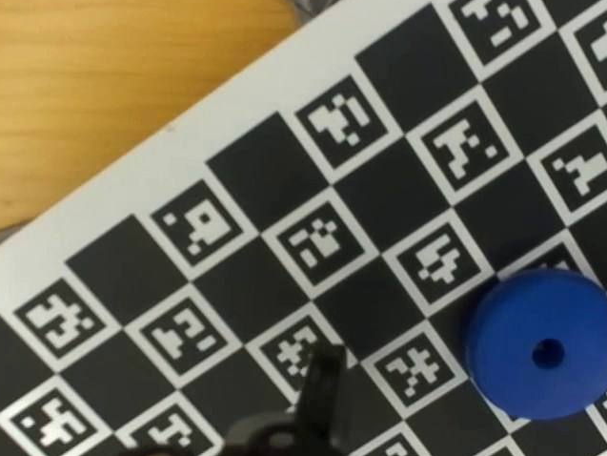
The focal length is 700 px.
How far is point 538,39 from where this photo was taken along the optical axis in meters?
0.150

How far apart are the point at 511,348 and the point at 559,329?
1.2 centimetres

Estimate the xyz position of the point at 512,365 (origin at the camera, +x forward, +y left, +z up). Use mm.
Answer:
(158, -49, -32)

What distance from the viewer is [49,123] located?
0.596ft

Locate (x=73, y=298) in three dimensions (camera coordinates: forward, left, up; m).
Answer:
(0.171, 0.053, -0.017)

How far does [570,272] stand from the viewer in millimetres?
158

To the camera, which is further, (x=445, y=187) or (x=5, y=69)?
(x=5, y=69)

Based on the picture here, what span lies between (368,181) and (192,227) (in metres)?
0.042

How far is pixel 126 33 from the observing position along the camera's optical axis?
0.175 meters

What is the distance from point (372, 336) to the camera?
6.70 inches

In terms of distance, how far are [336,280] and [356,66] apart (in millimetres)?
49

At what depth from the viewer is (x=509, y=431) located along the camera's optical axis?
17.5 cm

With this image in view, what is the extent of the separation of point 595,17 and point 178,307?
11.5cm

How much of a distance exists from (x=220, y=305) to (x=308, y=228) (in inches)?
1.12

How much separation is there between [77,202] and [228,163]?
0.035 m

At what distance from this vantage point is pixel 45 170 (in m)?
0.184

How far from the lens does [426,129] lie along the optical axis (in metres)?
0.157

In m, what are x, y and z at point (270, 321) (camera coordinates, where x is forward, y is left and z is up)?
(0.171, 0.008, -0.023)

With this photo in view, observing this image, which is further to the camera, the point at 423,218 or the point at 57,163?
the point at 57,163

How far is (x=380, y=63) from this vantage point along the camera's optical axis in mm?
153
